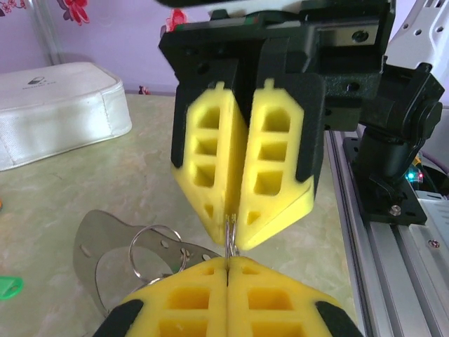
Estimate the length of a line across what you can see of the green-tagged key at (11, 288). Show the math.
Physical size ≈ 2.0 cm
Endpoints: (11, 276), (11, 297)
Size in pixels = 297 − 276 = 21 px
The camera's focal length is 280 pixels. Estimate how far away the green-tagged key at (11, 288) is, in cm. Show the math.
Depth = focal length × physical size ÷ size in pixels = 280 × 2.0 ÷ 21 = 26.7 cm
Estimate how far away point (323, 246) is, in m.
0.29
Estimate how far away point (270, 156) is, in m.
0.11
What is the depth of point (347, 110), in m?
0.14
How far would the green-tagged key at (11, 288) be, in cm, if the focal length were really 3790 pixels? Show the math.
Depth = focal length × physical size ÷ size in pixels = 3790 × 2.0 ÷ 21 = 361.0 cm
